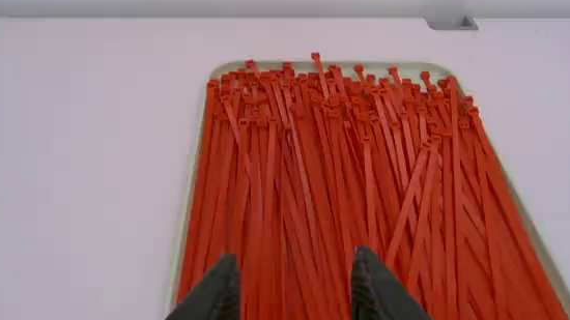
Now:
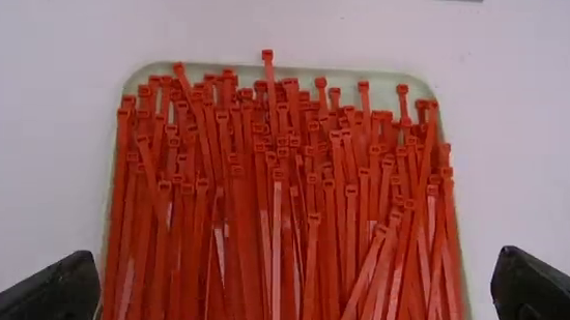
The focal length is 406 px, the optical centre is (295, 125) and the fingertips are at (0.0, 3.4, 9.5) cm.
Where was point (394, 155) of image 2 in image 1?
[426, 106]
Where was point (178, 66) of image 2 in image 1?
[250, 62]
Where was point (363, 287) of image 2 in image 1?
[417, 185]
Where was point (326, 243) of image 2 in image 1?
[380, 158]
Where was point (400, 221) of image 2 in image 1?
[441, 142]
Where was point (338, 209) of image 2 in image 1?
[385, 136]
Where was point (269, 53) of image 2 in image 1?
[317, 54]
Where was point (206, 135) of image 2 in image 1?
[274, 96]
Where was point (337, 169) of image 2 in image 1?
[380, 111]
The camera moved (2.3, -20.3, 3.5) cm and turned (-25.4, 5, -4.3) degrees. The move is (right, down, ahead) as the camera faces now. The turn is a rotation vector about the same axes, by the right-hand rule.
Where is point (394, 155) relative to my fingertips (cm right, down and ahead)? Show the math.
In image 1: (426, 106)
Lens distortion: small
Corrected for the turn = (426, 106) rotated by (25.4, -5, 4.3) degrees = (409, -78)
Shift in y = -78 - 155 = -233 px
Pixels from centre = -78 - 125 = -203 px
Depth = (focal length * move down - pixels from centre * move ahead) / shift = (406 * (-20.3) - (-203) * 3.5) / (-233) = (-8241.8 - (-710.5)) / (-233) = -7531.3 / (-233) = 32.3 cm
Right of the camera = (x - centre x) * depth / focal length = (394 - 295) * 32.3 / 406 = 7.9 cm
Down from the camera = (y - centre y) * depth / focal length = (155 - 125) * 32.3 / 406 = 2.4 cm
Offset = (right, down, depth) - fingertips = (7.9, 2.4, 32.3) - (0.0, 3.4, 9.5) = (7.9, -1.0, 22.8) cm
Would closing now pinch that exact spot? no
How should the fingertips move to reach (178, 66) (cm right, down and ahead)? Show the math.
In image 1: (250, 62)
Lens distortion: small
Corrected for the turn = (250, 62) rotated by (25.4, -5, 4.3) degrees = (214, -160)
Shift in y = -160 - 66 = -226 px
Pixels from centre = -160 - 125 = -285 px
Depth = (focal length * move down - pixels from centre * move ahead) / shift = (406 * (-20.3) - (-285) * 3.5) / (-226) = (-8241.8 - (-997.5)) / (-226) = -7244.3 / (-226) = 32.1 cm
Right of the camera = (x - centre x) * depth / focal length = (178 - 295) * 32.1 / 406 = -9.3 cm
Down from the camera = (y - centre y) * depth / focal length = (66 - 125) * 32.1 / 406 = -4.7 cm
Offset = (right, down, depth) - fingertips = (-9.3, -4.7, 32.1) - (0.0, 3.4, 9.5) = (-9.3, -8.1, 22.6) cm
Would closing now pinch that exact spot? no
